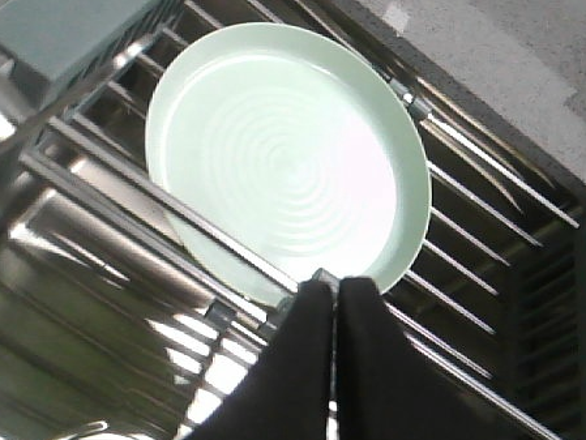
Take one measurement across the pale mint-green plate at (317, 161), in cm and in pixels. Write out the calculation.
Actual span: about 18.4 cm
Endpoints: (172, 62), (423, 234)
Span in the image = sqrt((423 - 172)^2 + (234 - 62)^2) = 304 px
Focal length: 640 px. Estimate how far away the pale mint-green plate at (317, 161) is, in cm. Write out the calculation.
Depth = focal length * actual span / span in the image = 640 * 18.4 / 304 = 38.7 cm
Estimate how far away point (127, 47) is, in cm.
37.5
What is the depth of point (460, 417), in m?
0.07
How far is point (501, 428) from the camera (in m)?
0.35
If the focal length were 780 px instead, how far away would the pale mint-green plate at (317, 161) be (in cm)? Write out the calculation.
Depth = focal length * actual span / span in the image = 780 * 18.4 / 304 = 47.2 cm
